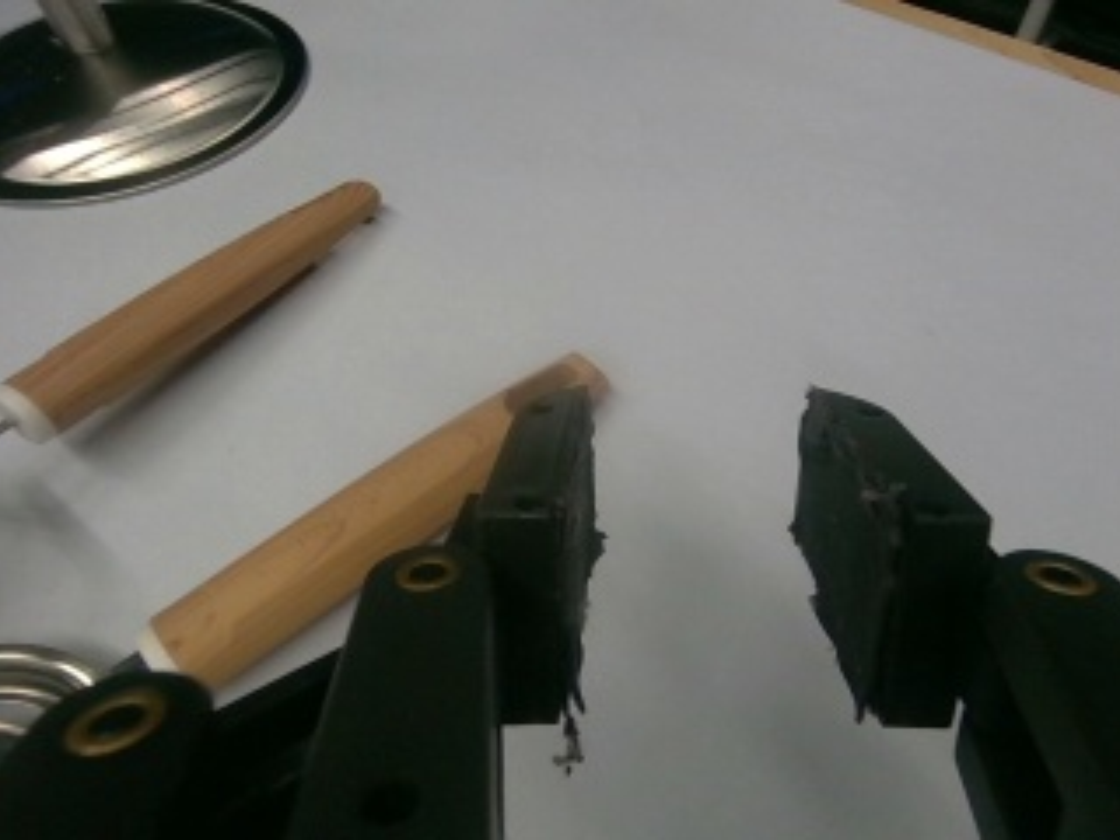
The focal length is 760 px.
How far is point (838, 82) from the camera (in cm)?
31.2
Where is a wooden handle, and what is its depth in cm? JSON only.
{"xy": [173, 320], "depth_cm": 20.4}
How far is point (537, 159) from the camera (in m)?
0.280
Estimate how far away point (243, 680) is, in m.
0.162
